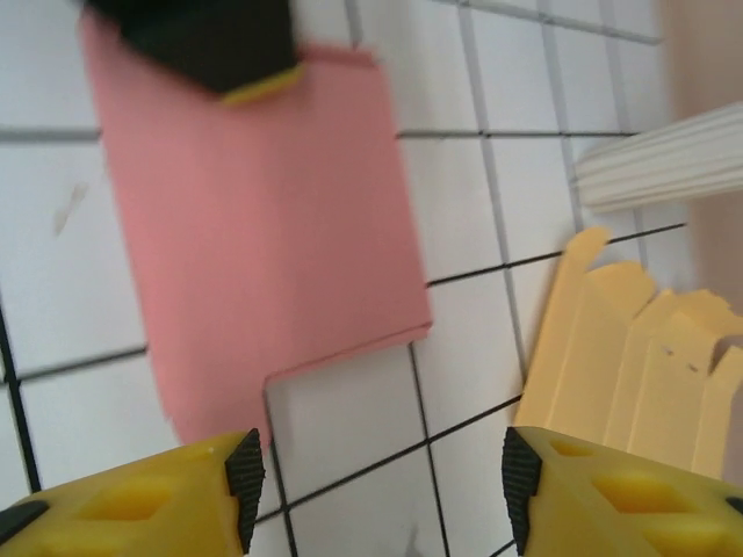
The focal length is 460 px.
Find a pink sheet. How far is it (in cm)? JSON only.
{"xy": [269, 231], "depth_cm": 22.8}
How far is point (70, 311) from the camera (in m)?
0.20
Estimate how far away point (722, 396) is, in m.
0.48
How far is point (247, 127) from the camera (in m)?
0.22
